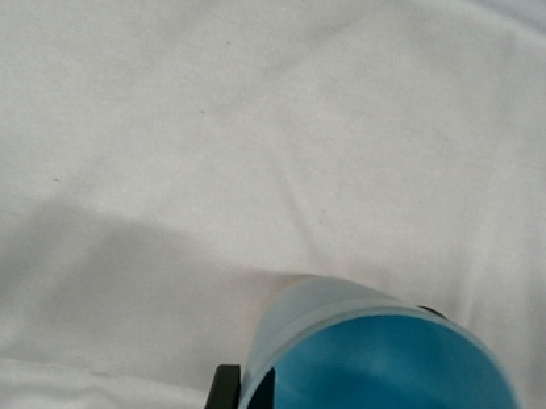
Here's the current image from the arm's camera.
Query: The surface at (274, 38) and the surface at (95, 360): distance in centimetres? Return JSON.
Result: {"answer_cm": 24.5}
Query: The surface at (271, 65) and the surface at (509, 243): distance in centimetres? Return JSON.
Result: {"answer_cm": 21.6}
Query: The surface at (44, 245) and the surface at (350, 407): distance in centimetres? Return JSON.
Result: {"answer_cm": 22.6}
Query: Estimate the distance between the camera and the surface at (274, 38). I need it in centimetres. Return JSON.
Result: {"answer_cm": 33.8}
Query: From this vantage point, how far off is the surface at (44, 245) in centimetres? Return JSON.
Result: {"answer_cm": 32.7}
Query: how much farther is the surface at (271, 65) compared to the surface at (350, 407)
I need it in centimetres. Return JSON.
Result: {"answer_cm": 13.9}
Query: Tell me the distance from the viewpoint to the surface at (95, 360). I need it in centimetres. Return JSON.
Result: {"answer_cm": 33.7}
Query: How far back from the lens is the surface at (351, 407) in centimetres? Return JSON.
Result: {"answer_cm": 20.0}
